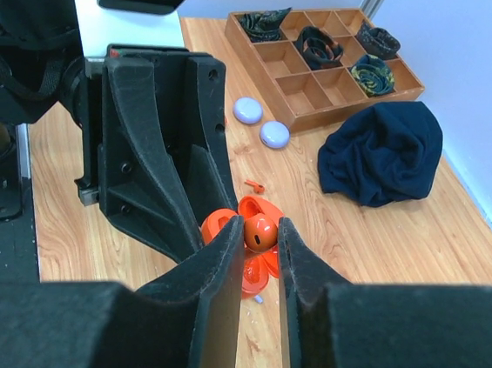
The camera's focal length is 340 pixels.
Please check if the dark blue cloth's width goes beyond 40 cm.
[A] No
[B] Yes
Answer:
A
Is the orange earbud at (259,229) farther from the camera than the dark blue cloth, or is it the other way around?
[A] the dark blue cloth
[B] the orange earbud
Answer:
A
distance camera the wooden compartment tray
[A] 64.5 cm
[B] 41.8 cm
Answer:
A
